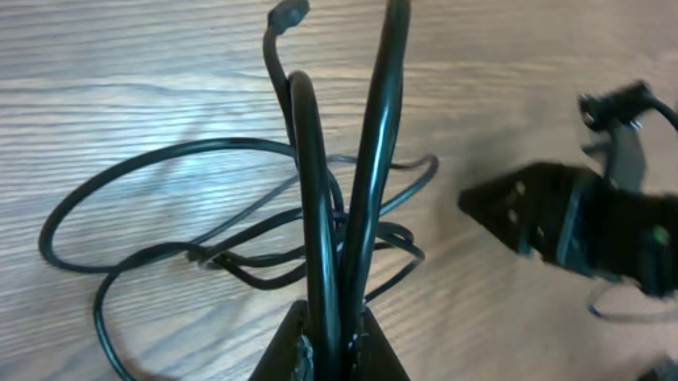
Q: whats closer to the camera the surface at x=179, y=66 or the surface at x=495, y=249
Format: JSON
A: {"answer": "surface at x=179, y=66"}
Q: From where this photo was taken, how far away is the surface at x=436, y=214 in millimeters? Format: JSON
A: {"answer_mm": 383}
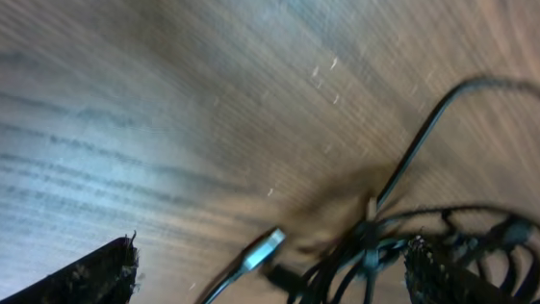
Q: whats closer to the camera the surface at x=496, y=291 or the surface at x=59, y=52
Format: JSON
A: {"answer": "surface at x=496, y=291"}
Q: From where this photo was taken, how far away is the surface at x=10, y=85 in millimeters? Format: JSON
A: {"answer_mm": 127}
